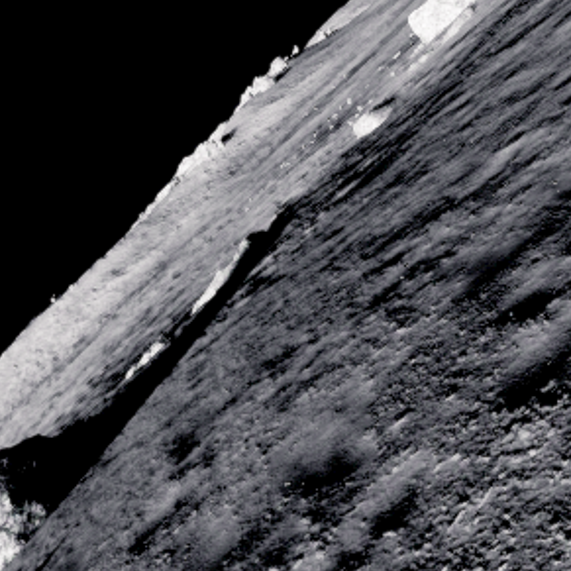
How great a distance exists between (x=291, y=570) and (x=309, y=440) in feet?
5.52

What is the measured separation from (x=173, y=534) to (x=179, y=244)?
194 feet

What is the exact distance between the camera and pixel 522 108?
10.2m

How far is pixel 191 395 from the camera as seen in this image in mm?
13161

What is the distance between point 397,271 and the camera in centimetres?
897

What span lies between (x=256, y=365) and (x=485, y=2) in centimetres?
2255

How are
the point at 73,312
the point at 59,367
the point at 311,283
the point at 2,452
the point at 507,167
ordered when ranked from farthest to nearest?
the point at 73,312, the point at 59,367, the point at 2,452, the point at 311,283, the point at 507,167

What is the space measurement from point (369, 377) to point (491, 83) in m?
9.58

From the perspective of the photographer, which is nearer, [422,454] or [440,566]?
[440,566]

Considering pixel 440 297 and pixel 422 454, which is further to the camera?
pixel 440 297

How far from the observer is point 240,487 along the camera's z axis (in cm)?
752

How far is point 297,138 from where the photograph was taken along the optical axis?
53.2m

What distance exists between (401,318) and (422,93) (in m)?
16.0

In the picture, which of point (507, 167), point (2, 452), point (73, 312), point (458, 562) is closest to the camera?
point (458, 562)

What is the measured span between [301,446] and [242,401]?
307 centimetres

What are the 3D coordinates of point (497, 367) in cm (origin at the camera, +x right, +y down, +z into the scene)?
(173, 62, 514)

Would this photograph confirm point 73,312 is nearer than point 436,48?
No

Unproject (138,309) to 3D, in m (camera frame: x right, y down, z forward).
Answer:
(-11.17, 1.21, 52.24)

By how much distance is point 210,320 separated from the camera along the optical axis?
19156mm

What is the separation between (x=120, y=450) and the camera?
1438cm

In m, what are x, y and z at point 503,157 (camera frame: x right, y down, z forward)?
(3.35, -1.97, 9.13)

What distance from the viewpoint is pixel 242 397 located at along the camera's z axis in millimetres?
10187

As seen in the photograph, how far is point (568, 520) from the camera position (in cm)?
353
